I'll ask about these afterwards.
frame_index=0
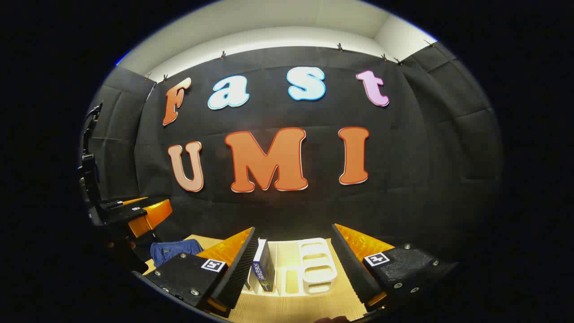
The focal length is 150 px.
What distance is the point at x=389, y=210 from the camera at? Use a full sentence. From the viewpoint of this photo, the point at x=389, y=210 is 0.600 m away.
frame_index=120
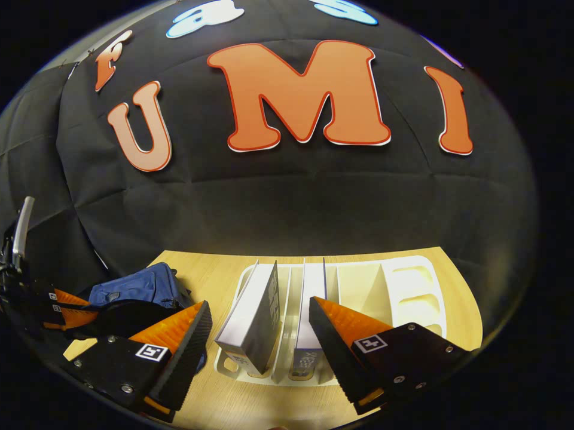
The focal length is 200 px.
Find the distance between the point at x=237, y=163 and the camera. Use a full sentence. The point at x=237, y=163 sits 0.406 m from the camera.
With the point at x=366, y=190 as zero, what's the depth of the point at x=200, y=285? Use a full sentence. The point at x=200, y=285 is farther from the camera than the point at x=366, y=190 by 0.101 m.
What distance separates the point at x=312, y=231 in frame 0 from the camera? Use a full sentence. The camera is separated from the point at x=312, y=231 in frame 0 by 0.632 m.
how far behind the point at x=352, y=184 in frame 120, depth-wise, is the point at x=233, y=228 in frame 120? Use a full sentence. Compared with the point at x=352, y=184 in frame 120, the point at x=233, y=228 in frame 120 is farther from the lens by 0.131 m.
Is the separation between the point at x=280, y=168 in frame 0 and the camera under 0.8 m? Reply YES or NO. YES.
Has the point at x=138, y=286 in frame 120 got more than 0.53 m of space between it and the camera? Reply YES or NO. NO.
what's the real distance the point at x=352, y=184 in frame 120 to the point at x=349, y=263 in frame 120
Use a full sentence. The point at x=349, y=263 in frame 120 lies at a distance from the point at x=352, y=184 in frame 120 of about 0.206 m.
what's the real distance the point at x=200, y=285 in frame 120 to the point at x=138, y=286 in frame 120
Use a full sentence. The distance separating the point at x=200, y=285 in frame 120 and the point at x=138, y=286 in frame 120 is roughly 0.207 m.
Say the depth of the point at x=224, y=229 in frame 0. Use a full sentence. In camera coordinates, the point at x=224, y=229 in frame 0 has a depth of 0.653 m.
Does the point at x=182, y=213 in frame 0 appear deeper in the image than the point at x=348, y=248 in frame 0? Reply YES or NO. YES.
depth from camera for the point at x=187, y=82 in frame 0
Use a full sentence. The point at x=187, y=82 in frame 0 sits 0.546 m from the camera.
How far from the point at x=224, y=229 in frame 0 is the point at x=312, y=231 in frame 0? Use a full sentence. The straight-line distance between the point at x=312, y=231 in frame 0 and the point at x=224, y=229 in frame 0 is 0.473 m.
